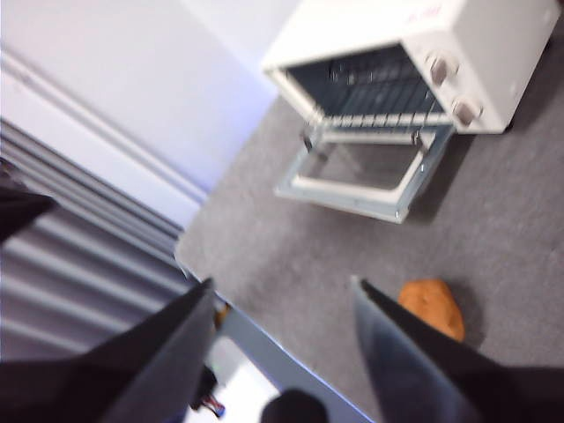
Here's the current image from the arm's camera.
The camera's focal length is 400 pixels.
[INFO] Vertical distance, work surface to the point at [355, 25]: 20.4 cm
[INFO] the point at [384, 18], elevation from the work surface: 20.4 cm
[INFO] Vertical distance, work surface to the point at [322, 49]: 20.3 cm
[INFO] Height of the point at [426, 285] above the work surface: 5.0 cm
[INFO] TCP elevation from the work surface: 34.9 cm
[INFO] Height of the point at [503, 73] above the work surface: 8.7 cm
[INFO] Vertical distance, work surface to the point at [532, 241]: 0.0 cm
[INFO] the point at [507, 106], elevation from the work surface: 4.8 cm
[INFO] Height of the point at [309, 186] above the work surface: 4.4 cm
